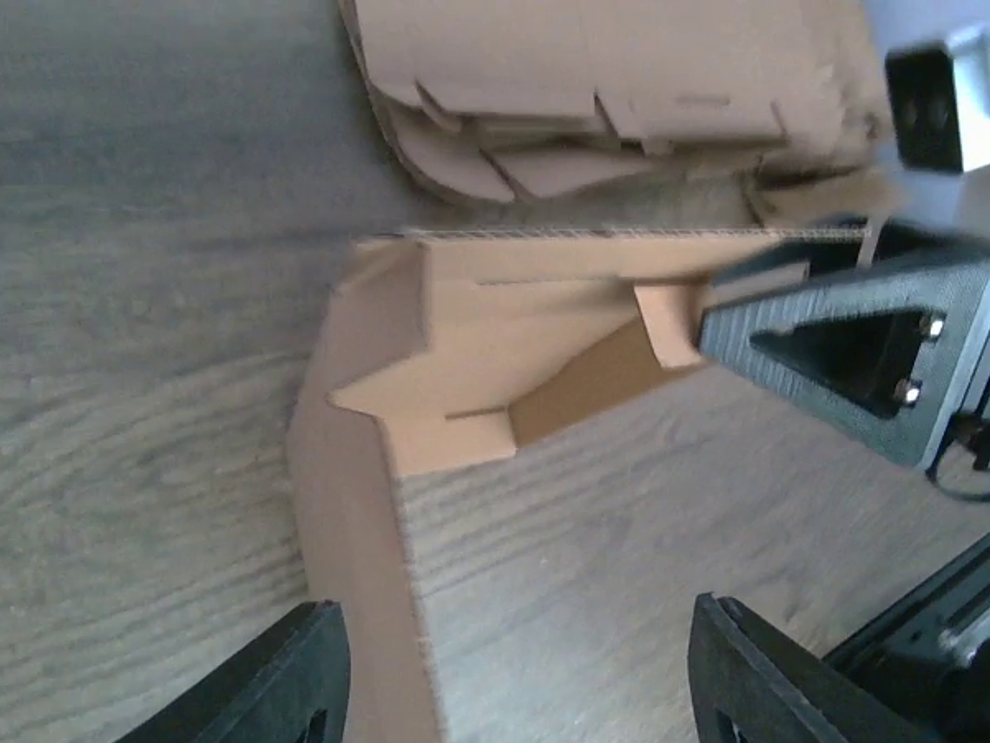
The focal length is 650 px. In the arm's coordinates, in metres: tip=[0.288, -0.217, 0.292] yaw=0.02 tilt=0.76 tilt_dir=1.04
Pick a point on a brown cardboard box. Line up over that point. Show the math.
Brown cardboard box: at (470, 345)
Going straight down, the gripper lands at: (283, 561)
Error right in the picture ≈ 0.046 m
Error up in the picture ≈ 0.084 m
Picture right, in the arm's axes = (cos(yaw), sin(yaw)) = (cos(0.02), sin(0.02)) = (1.000, 0.020)
Picture up, in the arm's axes = (-sin(yaw), cos(yaw)) = (-0.020, 1.000)
Move = error right × picture right + error up × picture up = 0.046 × (1.000, 0.020) + 0.084 × (-0.020, 1.000) = (0.044, 0.085) m
Target = tip + move = (0.288, -0.217) + (0.044, 0.085) = (0.332, -0.132) m
Distance to move = √(0.044² + 0.085²) = 0.096 m
Lined up to begin with (within 0.02 m)? 0.096 ≥ 0.02, so no
